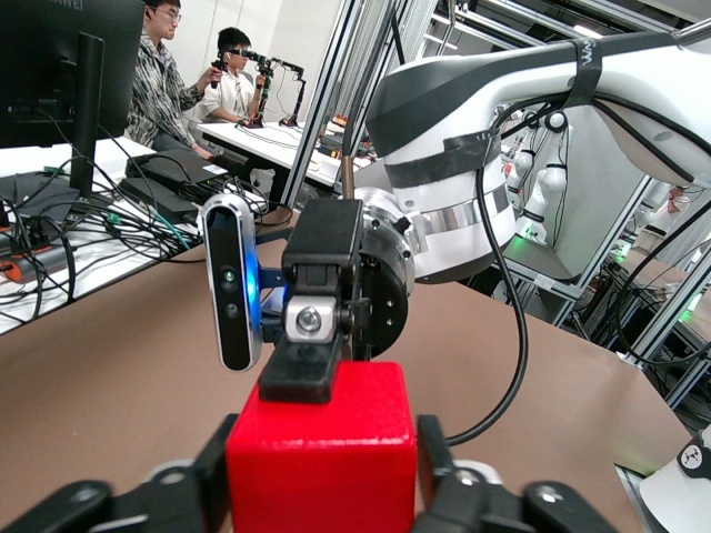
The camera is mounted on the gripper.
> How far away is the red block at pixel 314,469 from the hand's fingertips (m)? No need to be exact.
0.04 m.
